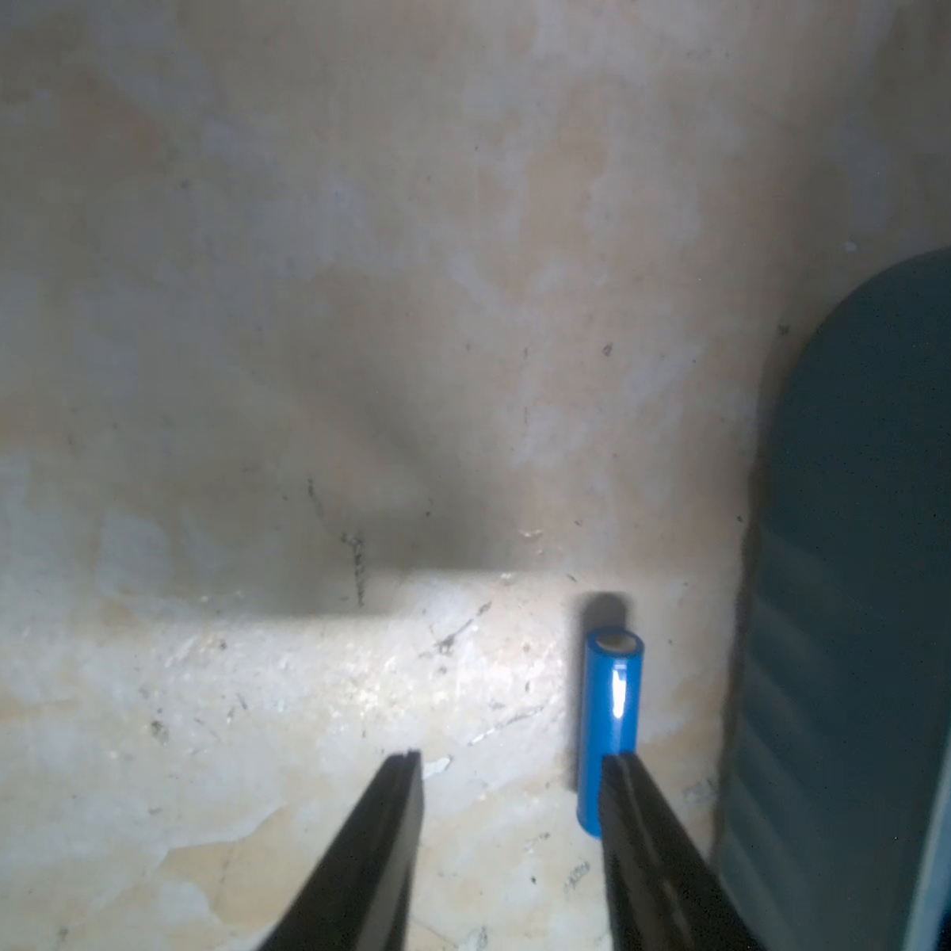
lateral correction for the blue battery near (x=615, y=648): right by 2.0 cm
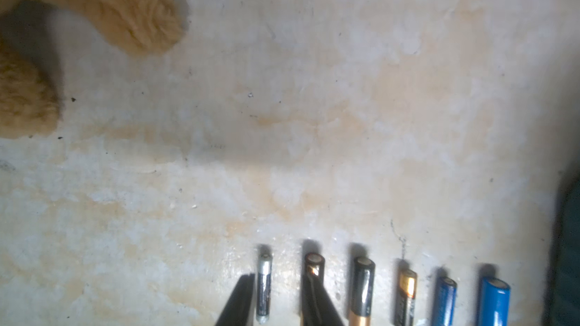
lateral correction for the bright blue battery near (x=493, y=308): right by 13.6 cm
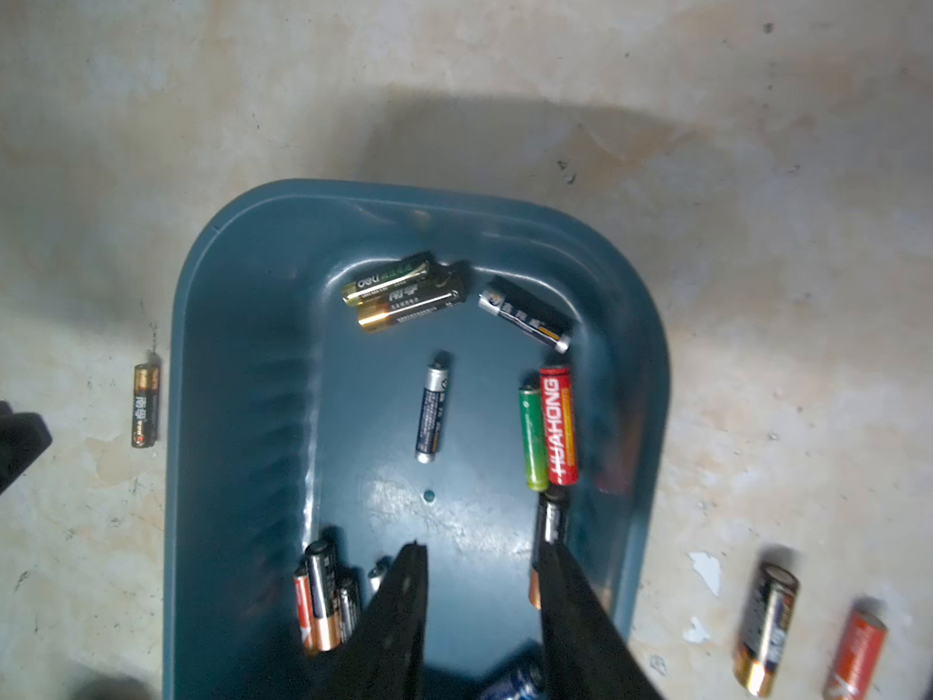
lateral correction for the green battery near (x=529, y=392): right by 2.3 cm
